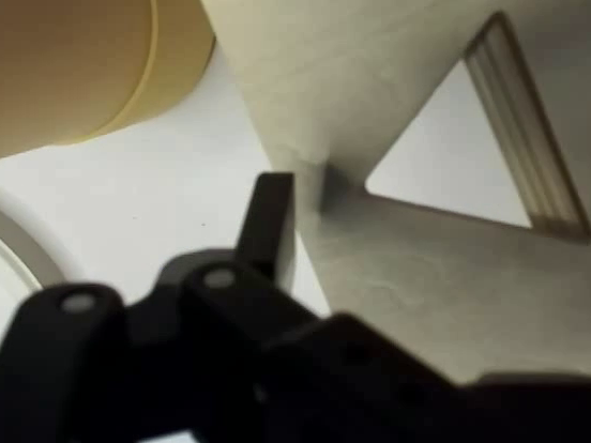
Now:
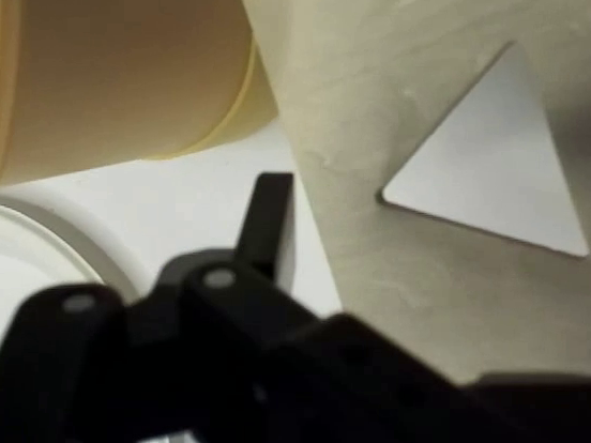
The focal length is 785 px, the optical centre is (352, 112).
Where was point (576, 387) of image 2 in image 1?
on the gripper
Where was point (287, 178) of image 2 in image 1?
on the gripper
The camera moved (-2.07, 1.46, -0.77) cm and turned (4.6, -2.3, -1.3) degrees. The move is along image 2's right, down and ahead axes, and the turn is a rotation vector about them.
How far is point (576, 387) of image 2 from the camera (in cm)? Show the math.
Same point in image 1: it moves with the camera, so can't triangulate
Depth by eye ~ 9.5 cm
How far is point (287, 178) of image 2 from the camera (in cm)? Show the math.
Same point in image 1: it moves with the camera, so can't triangulate
Depth by eye ~ 14.9 cm
